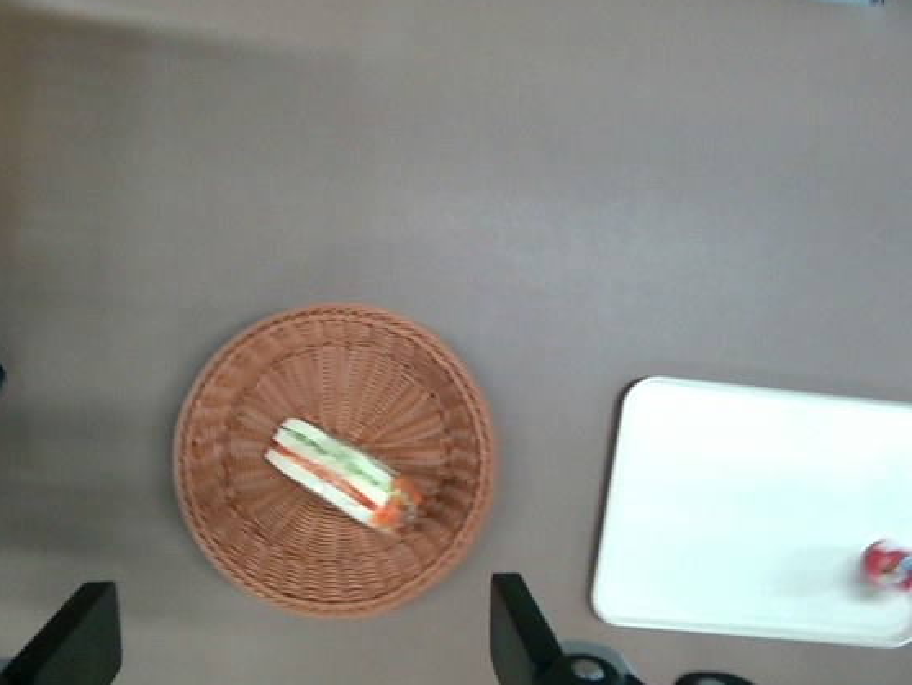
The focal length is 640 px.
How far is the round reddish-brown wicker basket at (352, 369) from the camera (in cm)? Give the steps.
Real span ≈ 29.1 cm
Edges: (174, 460), (493, 460)
Span in pixels = 493 - 174 = 319 px
Depth = focal length × real span / span in pixels = 640 × 29.1 / 319 = 58.4 cm
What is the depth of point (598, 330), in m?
0.645
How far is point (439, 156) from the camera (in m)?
0.617
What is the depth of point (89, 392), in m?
0.613
